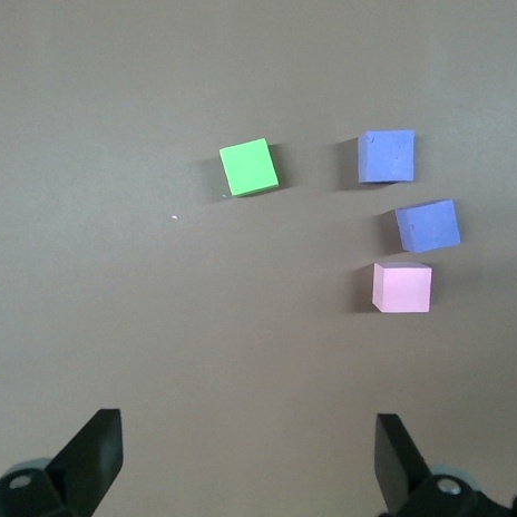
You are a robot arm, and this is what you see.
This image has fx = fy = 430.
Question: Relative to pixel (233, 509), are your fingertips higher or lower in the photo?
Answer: higher

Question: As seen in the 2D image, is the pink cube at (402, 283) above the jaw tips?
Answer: yes

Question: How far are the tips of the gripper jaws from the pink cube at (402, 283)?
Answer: 43.6 centimeters

